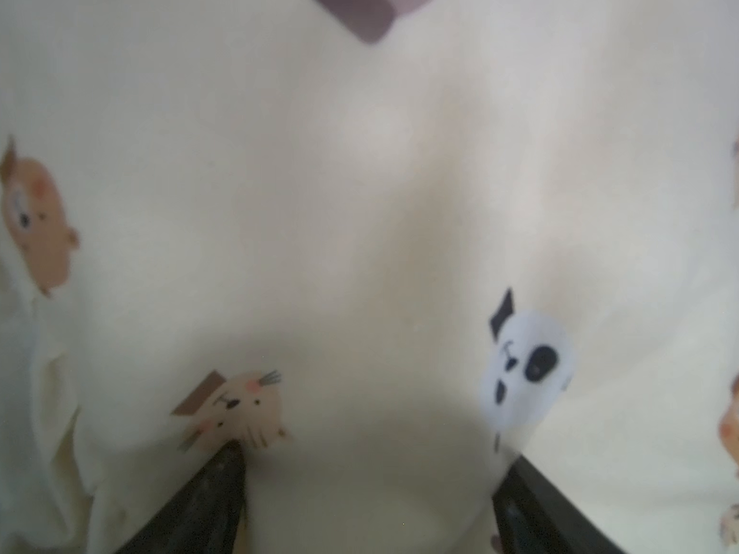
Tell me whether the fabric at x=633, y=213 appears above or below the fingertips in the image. above
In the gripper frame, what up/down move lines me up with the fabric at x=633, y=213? up by 6.4 cm
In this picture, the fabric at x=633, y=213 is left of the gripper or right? right
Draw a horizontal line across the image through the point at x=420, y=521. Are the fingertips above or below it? above
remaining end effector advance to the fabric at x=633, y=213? roughly 1 centimeter
